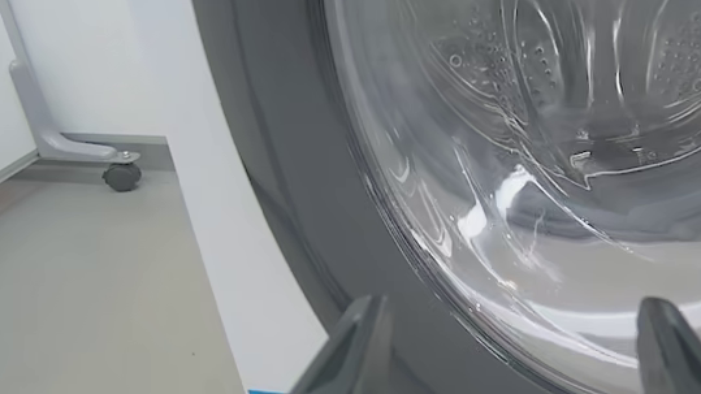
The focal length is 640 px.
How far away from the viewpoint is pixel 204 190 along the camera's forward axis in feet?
1.537

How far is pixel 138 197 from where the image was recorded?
1.204 m

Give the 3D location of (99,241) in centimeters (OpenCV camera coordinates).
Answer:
(-37.2, 6.9, 109.3)

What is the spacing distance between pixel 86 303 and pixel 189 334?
7.16 inches

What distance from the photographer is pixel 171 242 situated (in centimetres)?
105.3

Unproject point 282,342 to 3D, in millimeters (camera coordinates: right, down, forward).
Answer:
(-50, 113, 519)

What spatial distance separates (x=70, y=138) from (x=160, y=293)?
0.465 m

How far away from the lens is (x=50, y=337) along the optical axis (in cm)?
89.7

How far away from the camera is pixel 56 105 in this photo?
125.3 cm

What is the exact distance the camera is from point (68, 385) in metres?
0.810

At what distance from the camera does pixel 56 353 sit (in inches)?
34.11

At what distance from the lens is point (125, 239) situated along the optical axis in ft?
3.547

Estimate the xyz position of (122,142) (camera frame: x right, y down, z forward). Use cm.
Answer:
(-38.8, -9.4, 125.5)

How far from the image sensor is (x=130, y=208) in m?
1.173
